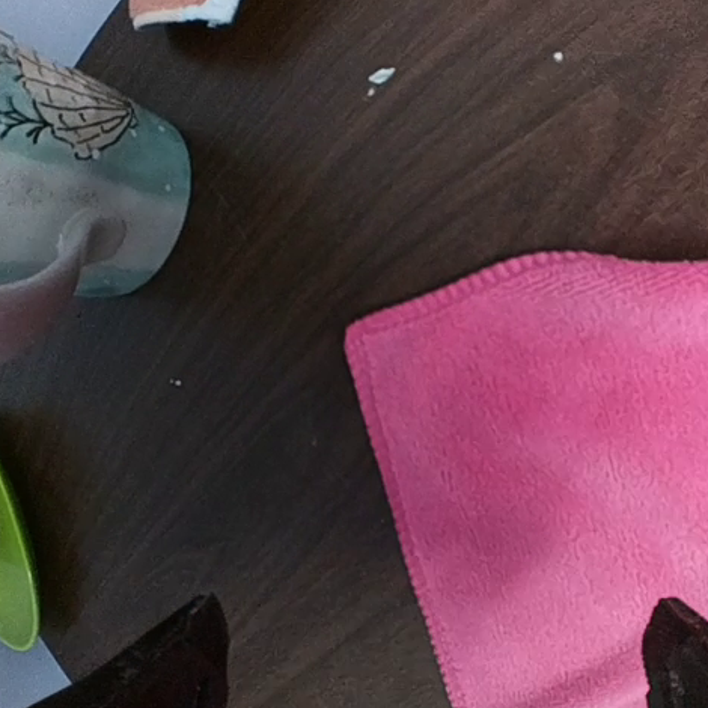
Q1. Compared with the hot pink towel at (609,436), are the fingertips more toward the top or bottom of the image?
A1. Bottom

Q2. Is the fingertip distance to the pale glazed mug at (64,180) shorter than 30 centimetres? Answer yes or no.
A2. Yes

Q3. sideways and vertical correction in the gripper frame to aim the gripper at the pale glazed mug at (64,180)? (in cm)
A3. 10.3 centimetres left, 9.0 centimetres up

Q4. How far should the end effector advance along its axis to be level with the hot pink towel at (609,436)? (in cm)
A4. About 4.6 centimetres

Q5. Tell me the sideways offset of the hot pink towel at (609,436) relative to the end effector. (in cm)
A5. 4.5 centimetres right

